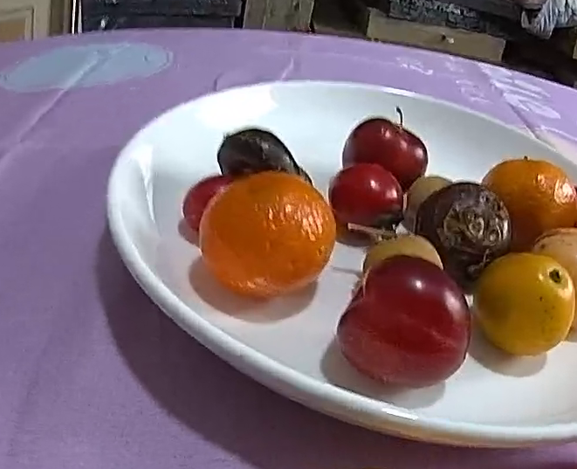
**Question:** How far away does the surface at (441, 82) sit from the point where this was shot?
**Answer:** 50.8 cm

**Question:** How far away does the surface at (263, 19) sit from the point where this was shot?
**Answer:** 126.4 cm

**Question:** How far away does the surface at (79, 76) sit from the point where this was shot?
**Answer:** 43.1 cm

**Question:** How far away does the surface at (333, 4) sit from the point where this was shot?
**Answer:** 135.1 cm

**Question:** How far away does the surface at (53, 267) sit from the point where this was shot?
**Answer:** 21.5 cm

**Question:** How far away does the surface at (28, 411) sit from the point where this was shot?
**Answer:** 15.4 cm

